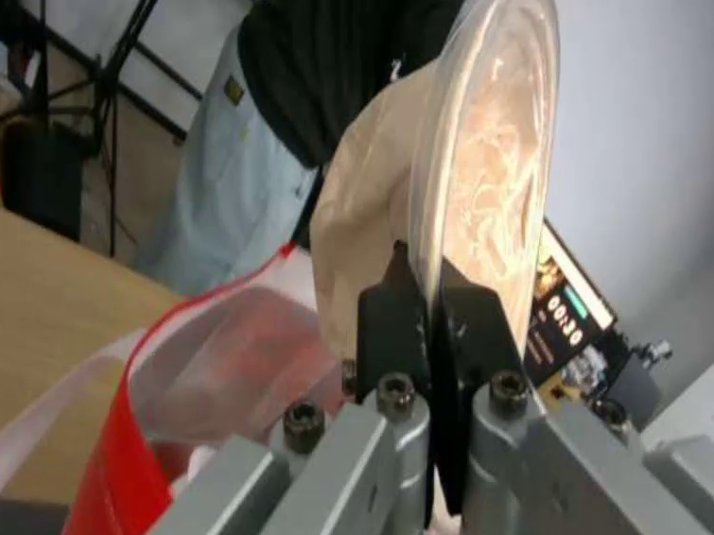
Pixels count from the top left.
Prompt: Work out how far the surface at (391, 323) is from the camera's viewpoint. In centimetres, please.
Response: about 11.7 centimetres

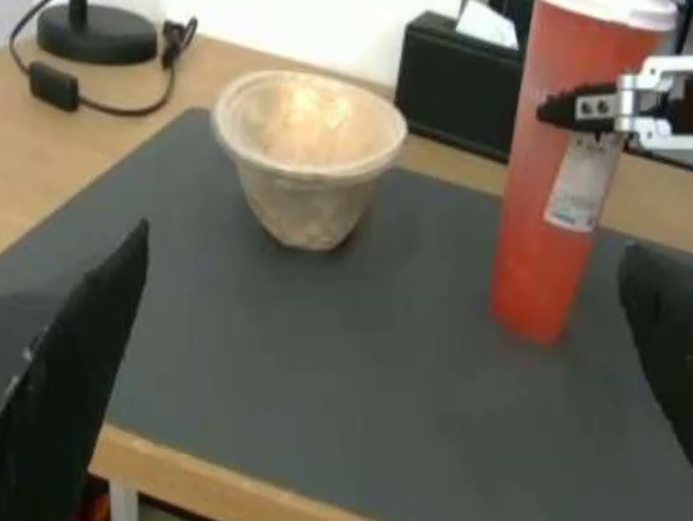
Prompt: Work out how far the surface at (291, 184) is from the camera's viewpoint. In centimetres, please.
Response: about 40.3 centimetres

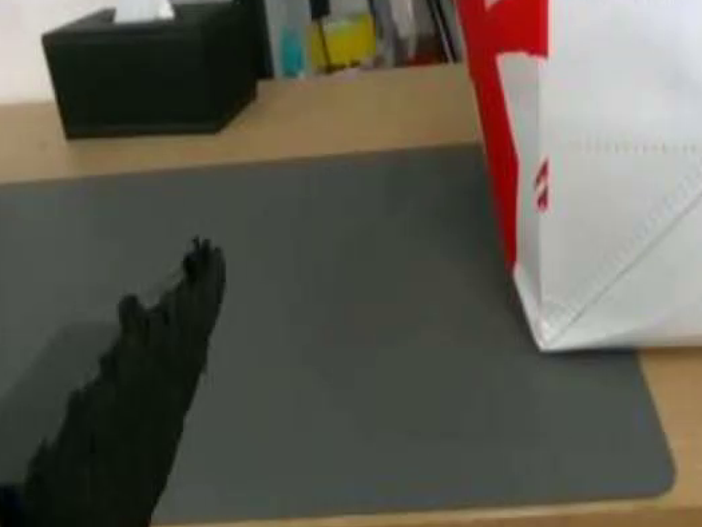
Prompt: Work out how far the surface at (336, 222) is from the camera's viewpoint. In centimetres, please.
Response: about 56.6 centimetres

